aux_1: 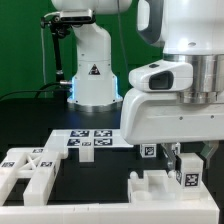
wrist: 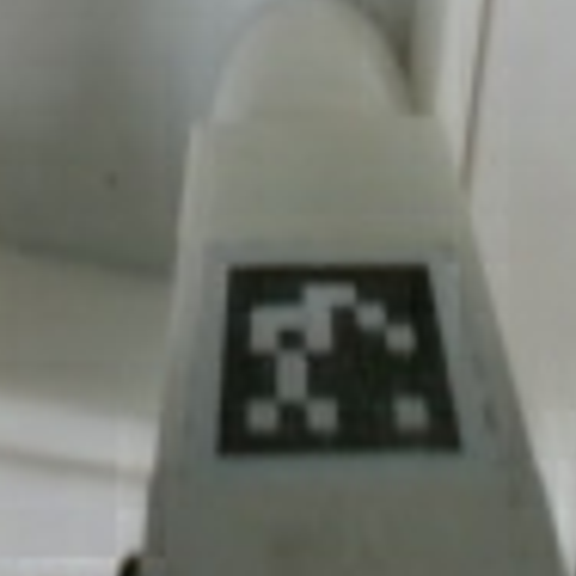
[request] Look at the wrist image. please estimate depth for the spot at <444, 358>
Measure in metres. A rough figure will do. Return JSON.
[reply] {"estimate_m": 0.08}
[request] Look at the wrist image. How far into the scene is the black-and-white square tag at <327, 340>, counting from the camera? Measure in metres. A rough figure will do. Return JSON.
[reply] {"estimate_m": 0.08}
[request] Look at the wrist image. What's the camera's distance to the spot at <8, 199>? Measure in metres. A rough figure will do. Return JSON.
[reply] {"estimate_m": 0.15}
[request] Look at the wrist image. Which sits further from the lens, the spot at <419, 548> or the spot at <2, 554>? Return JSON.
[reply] {"estimate": "spot at <2, 554>"}
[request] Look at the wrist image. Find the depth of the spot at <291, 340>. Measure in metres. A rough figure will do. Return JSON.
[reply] {"estimate_m": 0.08}
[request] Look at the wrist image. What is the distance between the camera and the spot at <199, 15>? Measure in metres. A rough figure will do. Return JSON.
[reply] {"estimate_m": 0.14}
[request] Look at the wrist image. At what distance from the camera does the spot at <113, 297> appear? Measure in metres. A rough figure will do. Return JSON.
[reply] {"estimate_m": 0.15}
